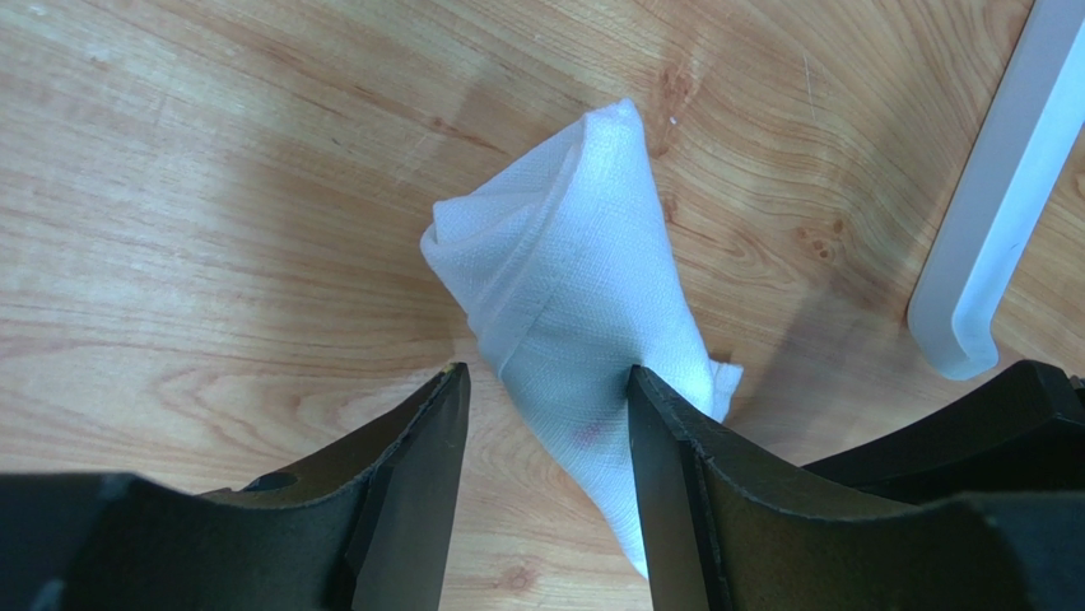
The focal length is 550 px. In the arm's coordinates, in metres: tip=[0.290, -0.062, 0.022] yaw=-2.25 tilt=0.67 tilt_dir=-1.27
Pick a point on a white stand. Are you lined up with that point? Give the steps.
White stand: at (1034, 121)
Spot straight below the gripper: (547, 378)
Gap right in the image ~ 0.199 m
Gap up in the image ~ 0.070 m
Image right, in the arm's axes = (cos(yaw), sin(yaw)) = (cos(-2.25), sin(-2.25)) = (-0.628, -0.778)
Image up, in the arm's axes = (-sin(yaw), cos(yaw)) = (0.778, -0.628)
Move = gap right * image right + gap up * image up = 0.199 * (-0.628, -0.778) + 0.070 * (0.778, -0.628) = (-0.071, -0.199) m
Goal = tip + move = (0.290, -0.062) + (-0.071, -0.199) = (0.219, -0.261) m
Distance to move = sqrt((-0.071)**2 + (-0.199)**2) = 0.211 m
Lined up (within 0.02 m)? 0.211 >= 0.02, so no
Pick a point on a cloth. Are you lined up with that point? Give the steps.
Cloth: at (544, 247)
Spot straight below the gripper: (547, 378)
Gap right in the image ~ -0.008 m
Gap up in the image ~ 0.040 m
Image right, in the arm's axes = (cos(yaw), sin(yaw)) = (cos(-2.25), sin(-2.25)) = (-0.628, -0.778)
Image up, in the arm's axes = (-sin(yaw), cos(yaw)) = (0.778, -0.628)
Move = gap right * image right + gap up * image up = -0.008 * (-0.628, -0.778) + 0.040 * (0.778, -0.628) = (0.036, -0.019) m
Goal = tip + move = (0.290, -0.062) + (0.036, -0.019) = (0.326, -0.081) m
Distance to move = sqrt(0.036**2 + (-0.019)**2) = 0.041 m
Lined up (within 0.02 m)? 0.041 >= 0.02, so no
